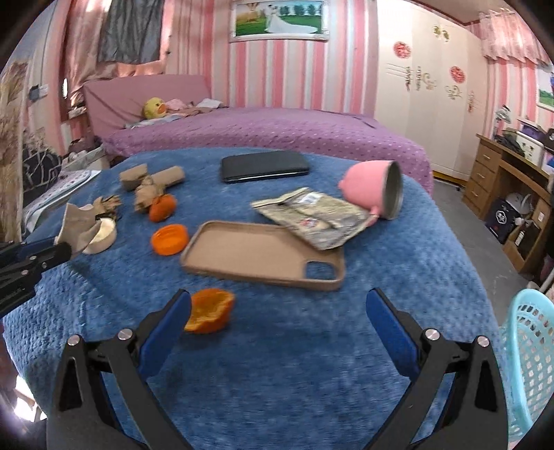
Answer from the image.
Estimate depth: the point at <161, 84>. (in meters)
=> 1.63 m
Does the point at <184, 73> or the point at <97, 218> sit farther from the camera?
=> the point at <184, 73>
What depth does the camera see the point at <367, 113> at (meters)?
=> 2.14 m
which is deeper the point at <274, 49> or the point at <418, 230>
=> the point at <274, 49>
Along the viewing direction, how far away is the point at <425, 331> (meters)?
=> 0.06 m
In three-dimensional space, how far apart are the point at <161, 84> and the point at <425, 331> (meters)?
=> 2.56 m
